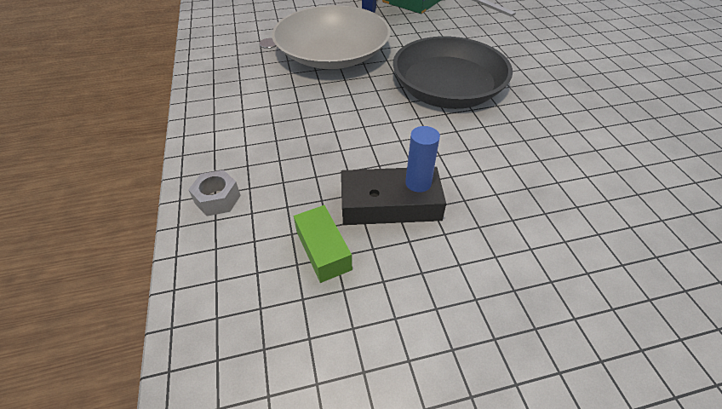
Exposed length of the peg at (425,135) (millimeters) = 48 mm
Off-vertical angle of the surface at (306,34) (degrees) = 58 deg
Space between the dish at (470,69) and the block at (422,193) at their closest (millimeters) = 97 mm
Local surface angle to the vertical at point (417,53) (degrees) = 34 deg
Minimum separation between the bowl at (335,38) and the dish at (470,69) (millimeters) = 16 mm
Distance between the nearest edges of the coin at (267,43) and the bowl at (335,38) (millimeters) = 20 mm
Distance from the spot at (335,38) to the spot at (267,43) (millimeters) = 84 mm
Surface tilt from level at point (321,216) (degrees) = 0 deg
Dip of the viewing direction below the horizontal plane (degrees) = 49 deg
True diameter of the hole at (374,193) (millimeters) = 8 mm
